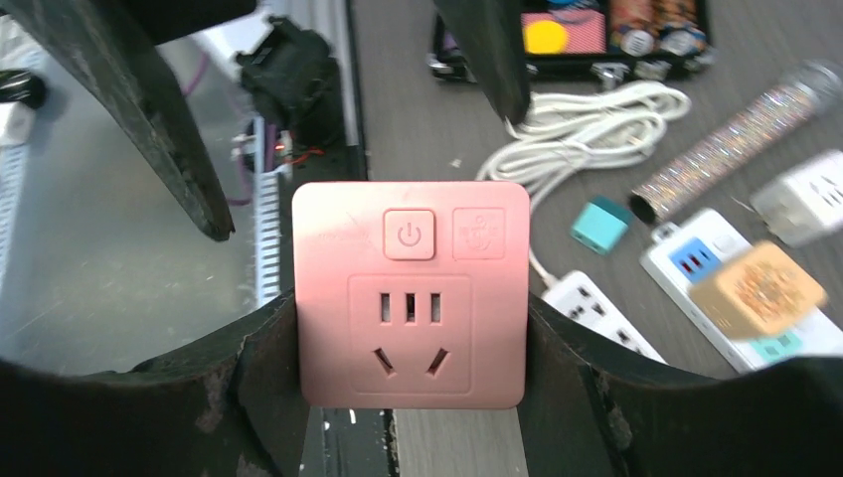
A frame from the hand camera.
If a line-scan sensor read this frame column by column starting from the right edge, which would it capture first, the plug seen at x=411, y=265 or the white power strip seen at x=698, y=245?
The white power strip
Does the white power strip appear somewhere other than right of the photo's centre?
No
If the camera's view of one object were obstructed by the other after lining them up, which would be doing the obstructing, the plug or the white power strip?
The plug
